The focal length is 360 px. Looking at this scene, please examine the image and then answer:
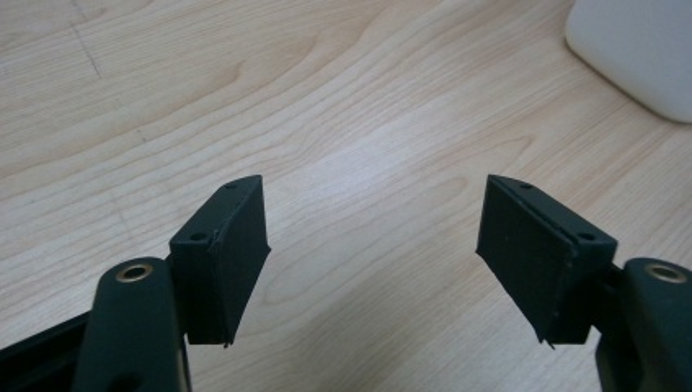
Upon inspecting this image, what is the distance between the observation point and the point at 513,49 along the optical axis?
223 mm

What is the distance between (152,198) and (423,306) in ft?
0.405

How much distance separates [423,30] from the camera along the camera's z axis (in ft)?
0.756

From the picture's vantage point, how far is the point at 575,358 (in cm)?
12.7

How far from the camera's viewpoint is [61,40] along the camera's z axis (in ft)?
0.687

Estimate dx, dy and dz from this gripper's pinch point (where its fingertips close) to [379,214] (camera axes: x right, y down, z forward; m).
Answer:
(0.005, 0.001, 0.042)

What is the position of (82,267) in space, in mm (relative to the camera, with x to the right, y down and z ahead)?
(-103, 28, 138)

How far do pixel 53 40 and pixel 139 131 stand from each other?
10.0cm

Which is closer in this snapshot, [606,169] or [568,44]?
[606,169]

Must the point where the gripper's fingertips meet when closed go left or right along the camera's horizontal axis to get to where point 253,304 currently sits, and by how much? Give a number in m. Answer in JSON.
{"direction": "left", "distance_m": 0.044}

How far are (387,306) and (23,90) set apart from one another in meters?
0.216

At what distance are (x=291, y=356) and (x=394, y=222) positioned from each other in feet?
0.220

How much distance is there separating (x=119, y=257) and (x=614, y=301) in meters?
0.159

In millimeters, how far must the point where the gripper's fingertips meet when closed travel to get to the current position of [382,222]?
41

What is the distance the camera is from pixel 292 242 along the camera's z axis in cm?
14.7

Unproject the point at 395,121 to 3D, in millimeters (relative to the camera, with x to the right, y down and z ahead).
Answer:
(26, -39, 186)

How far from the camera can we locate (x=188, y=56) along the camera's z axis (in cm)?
20.7

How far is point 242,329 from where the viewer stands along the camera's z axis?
12.8 centimetres

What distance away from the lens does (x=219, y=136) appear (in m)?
0.175

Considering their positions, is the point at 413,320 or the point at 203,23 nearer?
the point at 413,320

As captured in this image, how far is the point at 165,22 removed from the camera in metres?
0.224

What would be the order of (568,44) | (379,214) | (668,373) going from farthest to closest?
(568,44), (379,214), (668,373)

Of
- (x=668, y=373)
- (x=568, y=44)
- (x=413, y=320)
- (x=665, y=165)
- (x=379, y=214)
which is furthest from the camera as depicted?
(x=568, y=44)

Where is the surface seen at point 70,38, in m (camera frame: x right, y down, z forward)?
(-0.165, -0.095, 0.211)

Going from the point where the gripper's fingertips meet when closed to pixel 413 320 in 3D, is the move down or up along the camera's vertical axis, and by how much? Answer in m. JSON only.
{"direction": "down", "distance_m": 0.039}

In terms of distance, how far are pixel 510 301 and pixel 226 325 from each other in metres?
0.110

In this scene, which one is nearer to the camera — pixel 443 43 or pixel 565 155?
pixel 565 155
